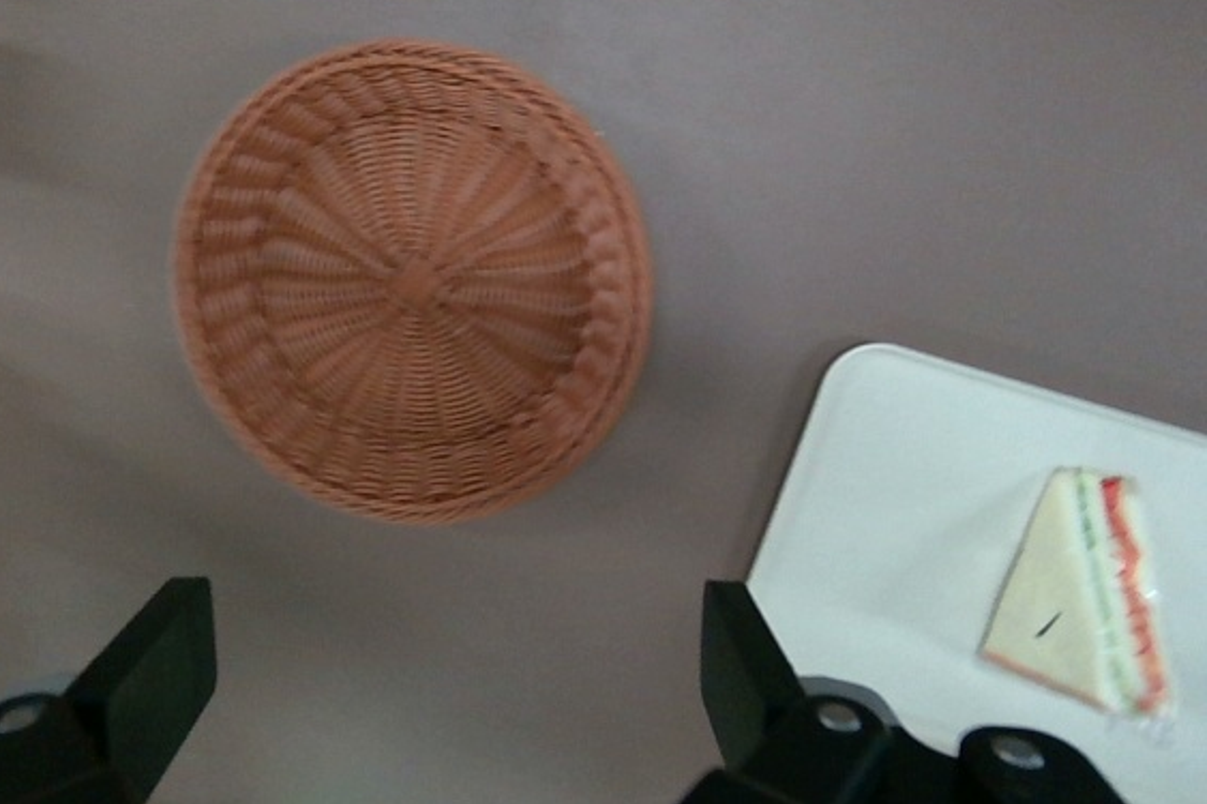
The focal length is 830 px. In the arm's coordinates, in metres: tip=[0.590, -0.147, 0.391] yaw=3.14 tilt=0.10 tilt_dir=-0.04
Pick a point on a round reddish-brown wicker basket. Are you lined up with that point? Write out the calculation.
Round reddish-brown wicker basket: at (414, 256)
Where the gripper would land: (564, 309)
Offset right in the picture ≈ -0.095 m
Offset up in the picture ≈ 0.034 m
Picture right, in the arm's axes = (cos(yaw), sin(yaw)) = (cos(3.14), sin(3.14)) = (-1.000, 0.002)
Picture up, in the arm's axes = (-sin(yaw), cos(yaw)) = (-0.002, -1.000)
Move = offset right × picture right + offset up × picture up = -0.095 × (-1.000, 0.002) + 0.034 × (-0.002, -1.000) = (0.095, -0.034) m
Goal = tip + move = (0.590, -0.147) + (0.095, -0.034) = (0.685, -0.181) m
Length of the move = √(0.095² + (-0.034)²) = 0.101 m
Lined up (within 0.02 m)? 0.101 ≥ 0.02, so no
